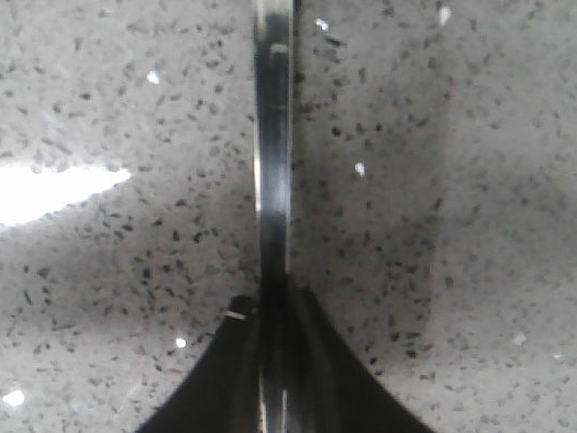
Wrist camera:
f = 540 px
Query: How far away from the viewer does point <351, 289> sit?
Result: Approximately 0.133 m.
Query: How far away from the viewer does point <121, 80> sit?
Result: Approximately 0.109 m.
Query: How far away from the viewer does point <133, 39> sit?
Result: Approximately 0.107 m.
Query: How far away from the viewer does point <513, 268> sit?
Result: Approximately 0.139 m.
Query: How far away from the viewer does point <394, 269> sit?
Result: Approximately 0.133 m.
